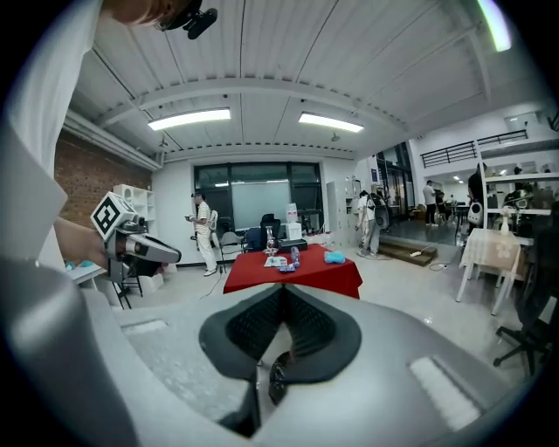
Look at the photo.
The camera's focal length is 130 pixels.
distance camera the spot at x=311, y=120 1.70 m from the camera.
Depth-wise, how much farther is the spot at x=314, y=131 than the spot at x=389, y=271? 0.75 m, approximately.
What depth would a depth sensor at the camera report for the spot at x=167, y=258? Close to 0.20 m.
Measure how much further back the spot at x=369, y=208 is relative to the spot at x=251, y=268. I'd say 1.61 m.
